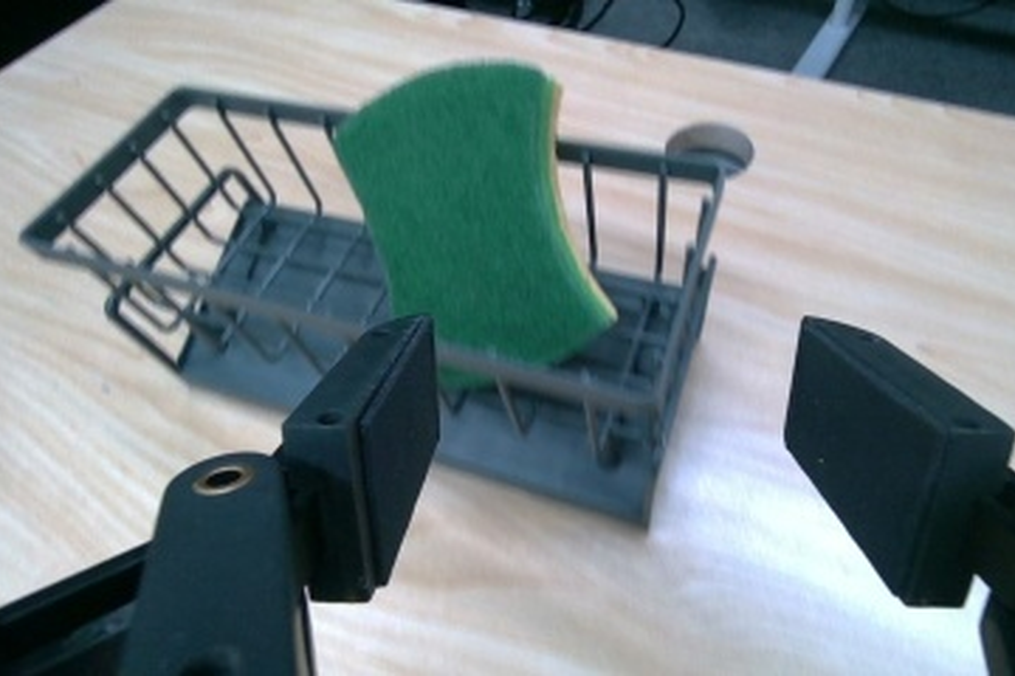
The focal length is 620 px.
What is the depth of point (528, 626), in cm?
22.2
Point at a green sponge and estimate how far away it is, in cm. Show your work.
Pixel: (446, 147)
Opposite edges: (378, 246), (558, 200)
Apparent size = √((558 - 378)² + (246 - 200)²) = 186 px
Actual size ≈ 6.4 cm
Depth = focal length · actual size / apparent size = 620 · 6.4 / 186 = 21.3 cm
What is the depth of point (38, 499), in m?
0.272
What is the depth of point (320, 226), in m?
0.291
